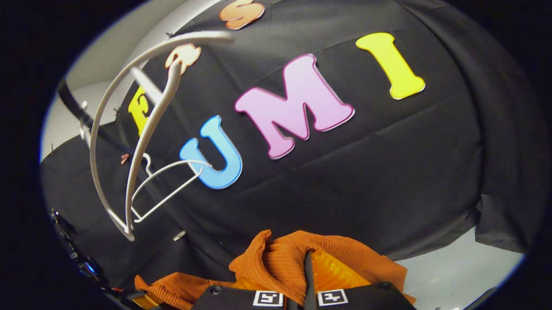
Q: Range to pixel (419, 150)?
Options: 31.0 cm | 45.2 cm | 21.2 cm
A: 45.2 cm
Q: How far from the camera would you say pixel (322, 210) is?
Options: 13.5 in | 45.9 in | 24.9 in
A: 24.9 in
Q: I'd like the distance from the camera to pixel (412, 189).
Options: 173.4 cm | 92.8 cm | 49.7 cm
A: 49.7 cm
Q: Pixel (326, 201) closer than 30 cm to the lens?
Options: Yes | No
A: No
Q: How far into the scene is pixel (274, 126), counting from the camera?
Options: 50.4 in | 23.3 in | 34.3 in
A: 23.3 in
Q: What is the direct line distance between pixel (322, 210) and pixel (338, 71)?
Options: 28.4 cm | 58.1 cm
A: 58.1 cm
